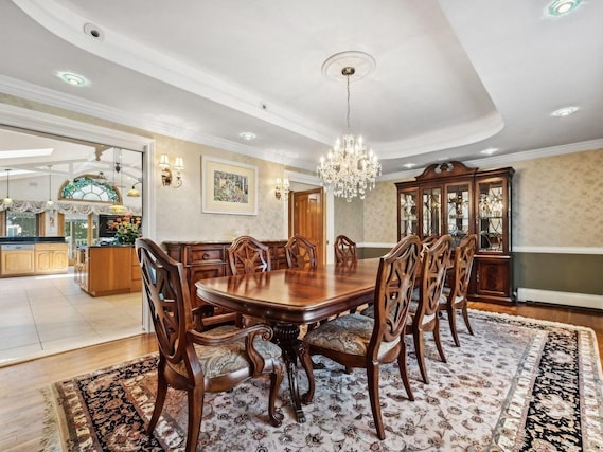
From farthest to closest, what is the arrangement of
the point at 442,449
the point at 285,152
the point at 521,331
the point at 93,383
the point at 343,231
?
the point at 343,231 > the point at 285,152 > the point at 521,331 > the point at 93,383 > the point at 442,449

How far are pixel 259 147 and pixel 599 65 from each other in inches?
138

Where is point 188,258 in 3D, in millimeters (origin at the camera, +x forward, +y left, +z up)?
(3118, 1199, -348)

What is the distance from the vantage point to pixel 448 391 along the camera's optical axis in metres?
1.90

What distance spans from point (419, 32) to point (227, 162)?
8.88ft

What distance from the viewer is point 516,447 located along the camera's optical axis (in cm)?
138

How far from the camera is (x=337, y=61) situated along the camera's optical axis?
7.80 feet

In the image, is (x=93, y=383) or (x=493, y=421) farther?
(x=93, y=383)

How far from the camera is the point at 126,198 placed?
33.7ft

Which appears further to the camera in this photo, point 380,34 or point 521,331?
point 521,331

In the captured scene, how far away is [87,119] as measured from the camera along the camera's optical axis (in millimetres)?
2827

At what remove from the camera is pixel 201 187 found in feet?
12.2

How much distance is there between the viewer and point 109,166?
7.95 m

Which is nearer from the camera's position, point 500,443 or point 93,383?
point 500,443

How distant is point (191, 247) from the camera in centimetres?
314

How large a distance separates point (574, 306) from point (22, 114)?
660cm

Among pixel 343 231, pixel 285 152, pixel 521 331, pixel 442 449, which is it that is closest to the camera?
pixel 442 449

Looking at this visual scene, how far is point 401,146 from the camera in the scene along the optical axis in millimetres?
4631

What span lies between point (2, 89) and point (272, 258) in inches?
118

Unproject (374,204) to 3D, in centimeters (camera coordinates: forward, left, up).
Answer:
(614, -155, 45)

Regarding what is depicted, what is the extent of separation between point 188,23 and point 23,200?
1003cm

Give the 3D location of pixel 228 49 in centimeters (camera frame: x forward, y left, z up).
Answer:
(227, 56, 137)

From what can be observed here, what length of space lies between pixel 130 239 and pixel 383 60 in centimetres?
549
